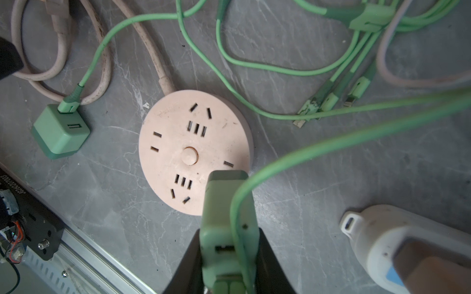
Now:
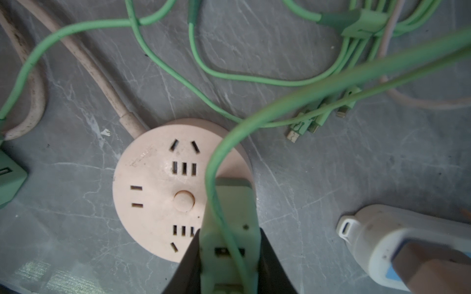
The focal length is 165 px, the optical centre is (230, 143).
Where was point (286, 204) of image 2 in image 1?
[288, 189]
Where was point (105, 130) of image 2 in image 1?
[146, 103]
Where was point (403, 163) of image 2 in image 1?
[421, 164]
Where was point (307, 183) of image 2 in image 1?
[311, 171]
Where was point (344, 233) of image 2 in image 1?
[347, 229]
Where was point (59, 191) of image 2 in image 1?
[108, 149]
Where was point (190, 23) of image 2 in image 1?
[217, 20]
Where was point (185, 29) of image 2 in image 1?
[214, 25]
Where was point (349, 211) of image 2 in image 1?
[354, 207]
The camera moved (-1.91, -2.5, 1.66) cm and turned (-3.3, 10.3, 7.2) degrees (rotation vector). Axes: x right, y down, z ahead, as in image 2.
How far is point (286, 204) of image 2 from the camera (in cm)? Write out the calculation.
Same point in image 1: (288, 189)
Lens distortion: small
With the camera's turn undone = (288, 189) rotated by (3.3, -10.3, -7.2) degrees = (260, 172)
Shift in y = 172 - 204 = -32 px
Pixels from centre = 172 - 143 = 29 px
Depth = (focal length × move down - pixels from centre × move ahead) / shift = (165 × (-2.5) - 29 × 1.66) / (-32) = (-412.5 - 48.14) / (-32) = -460.64 / (-32) = 14.4 cm
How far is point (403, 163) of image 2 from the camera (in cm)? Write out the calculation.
Same point in image 1: (421, 164)
Lens distortion: small
With the camera's turn undone = (421, 164) rotated by (3.3, -10.3, -7.2) degrees = (363, 133)
Shift in x = 363 - 403 = -40 px
Pixels from centre = 363 - 230 = 133 px
Depth = (focal length × move right - pixels from centre × move ahead) / shift = (165 × (-1.91) - 133 × 1.66) / (-40) = (-315.15 - 220.78) / (-40) = -535.93 / (-40) = 13.4 cm
